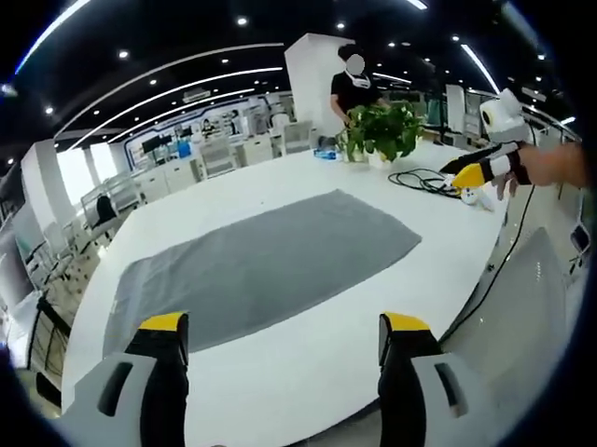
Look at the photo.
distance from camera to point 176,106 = 4.68 m
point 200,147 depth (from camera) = 2.51 m
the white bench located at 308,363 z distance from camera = 0.21 m
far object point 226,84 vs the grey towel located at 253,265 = Point 226,84
